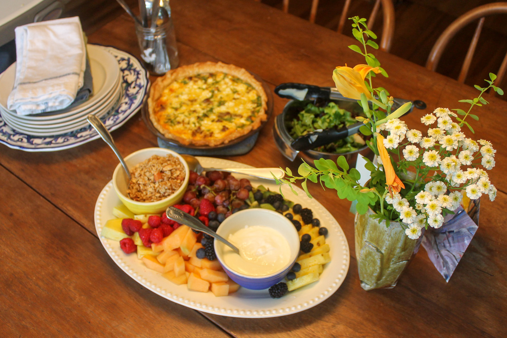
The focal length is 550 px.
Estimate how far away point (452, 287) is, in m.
0.85
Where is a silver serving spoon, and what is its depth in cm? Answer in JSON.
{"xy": [236, 170], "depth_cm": 95.8}
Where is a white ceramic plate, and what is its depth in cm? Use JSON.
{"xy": [242, 297], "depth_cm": 82.6}
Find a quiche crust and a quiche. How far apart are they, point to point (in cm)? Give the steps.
Quiche crust: pixel (192, 129), depth ≈ 108.3 cm
Quiche: pixel (207, 103), depth ≈ 114.5 cm
Difference across the image ≈ 6.4 cm
Depth difference = 114.5 − 108.3 = 6.2 cm
Distance = √(difference across the image² + depth difference²) = √(6.4² + 6.2²) = 8.9 cm
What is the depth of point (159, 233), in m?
0.85
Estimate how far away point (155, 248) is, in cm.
84.7
